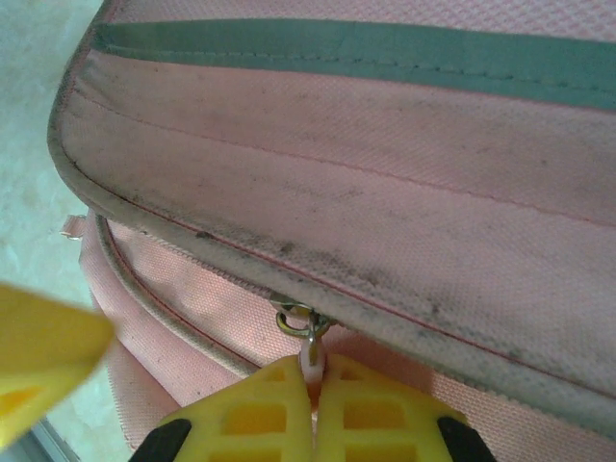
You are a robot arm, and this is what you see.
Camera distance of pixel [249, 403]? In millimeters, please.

approximately 70 millimeters

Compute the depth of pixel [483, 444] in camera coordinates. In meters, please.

approximately 0.06 meters

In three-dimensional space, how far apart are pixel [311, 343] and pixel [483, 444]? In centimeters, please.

approximately 4 centimeters

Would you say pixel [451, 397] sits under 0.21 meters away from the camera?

yes

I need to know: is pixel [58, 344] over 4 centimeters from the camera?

yes

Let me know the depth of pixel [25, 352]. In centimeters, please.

approximately 6 centimeters

